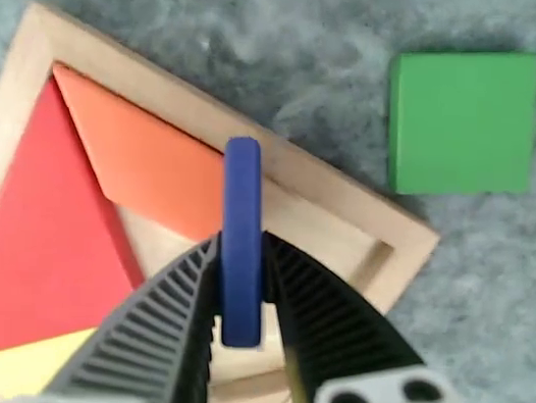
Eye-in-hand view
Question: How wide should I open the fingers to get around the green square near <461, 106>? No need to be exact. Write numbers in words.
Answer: Four centimetres

